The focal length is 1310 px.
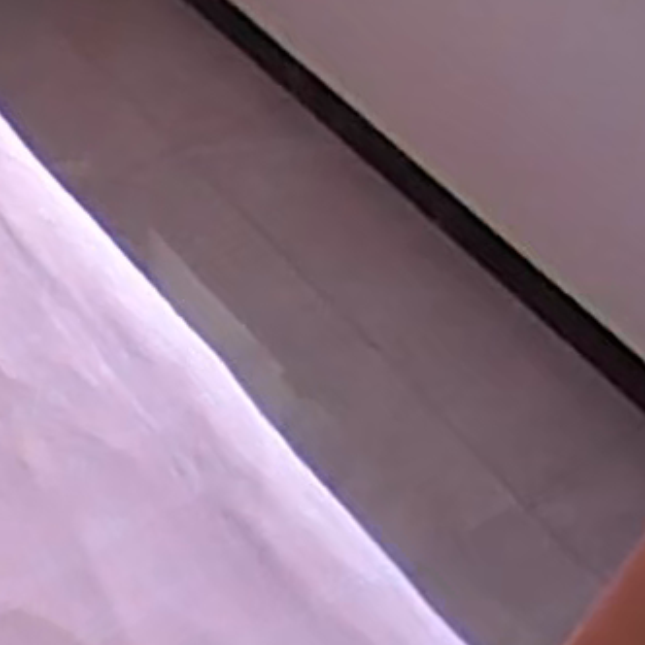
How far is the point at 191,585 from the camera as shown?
100.5 cm

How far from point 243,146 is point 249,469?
971 mm

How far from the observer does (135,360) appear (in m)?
1.15

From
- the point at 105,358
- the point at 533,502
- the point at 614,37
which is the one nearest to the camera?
the point at 105,358

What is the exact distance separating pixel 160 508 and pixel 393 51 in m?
0.96

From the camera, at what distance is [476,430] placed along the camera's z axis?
177.2 cm

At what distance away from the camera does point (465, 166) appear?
5.954 ft

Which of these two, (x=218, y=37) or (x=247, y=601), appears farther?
(x=218, y=37)

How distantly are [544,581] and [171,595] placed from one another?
801mm

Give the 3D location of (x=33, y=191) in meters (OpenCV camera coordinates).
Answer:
(-0.286, -0.130, 1.277)

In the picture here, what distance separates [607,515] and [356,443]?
1.095ft

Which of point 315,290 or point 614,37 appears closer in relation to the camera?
point 614,37

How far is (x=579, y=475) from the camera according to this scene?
1.73 m

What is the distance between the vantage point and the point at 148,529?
103.9 cm

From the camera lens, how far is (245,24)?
216.3cm

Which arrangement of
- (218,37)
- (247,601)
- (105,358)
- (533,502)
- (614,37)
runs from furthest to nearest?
(218,37), (533,502), (614,37), (105,358), (247,601)

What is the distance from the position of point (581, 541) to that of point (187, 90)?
1.11 metres

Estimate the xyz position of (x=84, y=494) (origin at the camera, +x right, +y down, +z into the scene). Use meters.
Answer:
(-0.194, 0.140, 1.058)

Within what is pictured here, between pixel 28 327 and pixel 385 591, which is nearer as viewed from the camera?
pixel 385 591

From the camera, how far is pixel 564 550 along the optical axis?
1700 millimetres

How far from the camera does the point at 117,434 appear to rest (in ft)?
3.61

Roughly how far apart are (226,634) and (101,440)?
208mm

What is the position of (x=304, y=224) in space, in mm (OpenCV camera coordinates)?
(-28, -144, 1919)
